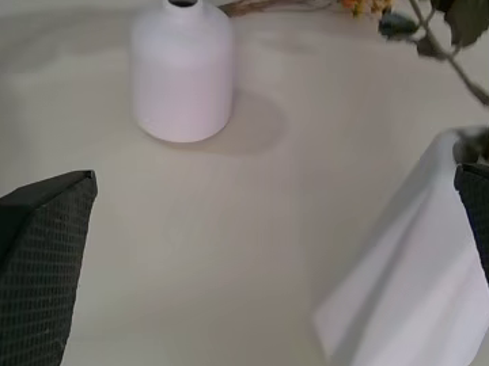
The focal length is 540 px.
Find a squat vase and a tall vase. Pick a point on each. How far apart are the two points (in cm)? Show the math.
Squat vase: at (179, 69), depth ≈ 34.8 cm
Tall vase: at (416, 313), depth ≈ 23.0 cm
Difference in the image plane ≈ 16.7 cm
Depth difference = 34.8 − 23.0 = 11.8 cm
Distance = √(difference in the image plane² + depth difference²) = √(16.7² + 11.8²) = 20.4 cm
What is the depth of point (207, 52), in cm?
34.8
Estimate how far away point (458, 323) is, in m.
0.225
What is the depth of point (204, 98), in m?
0.365
